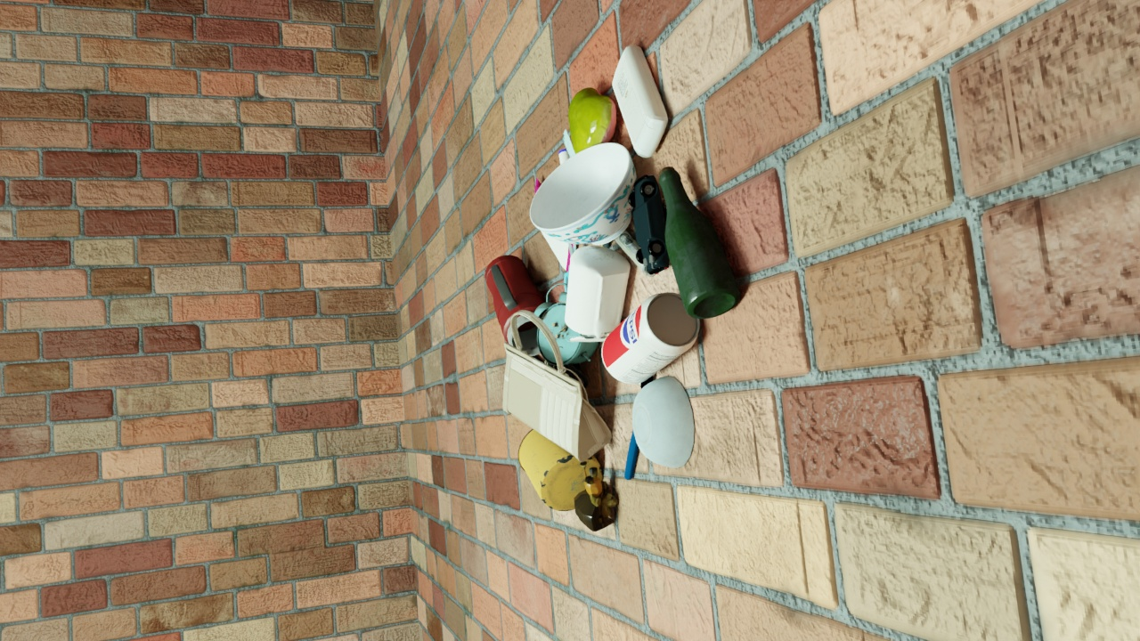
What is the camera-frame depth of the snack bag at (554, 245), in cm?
128.2
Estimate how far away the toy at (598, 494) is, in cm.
111.9
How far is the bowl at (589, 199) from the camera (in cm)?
101.2
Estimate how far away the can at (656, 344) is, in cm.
91.7
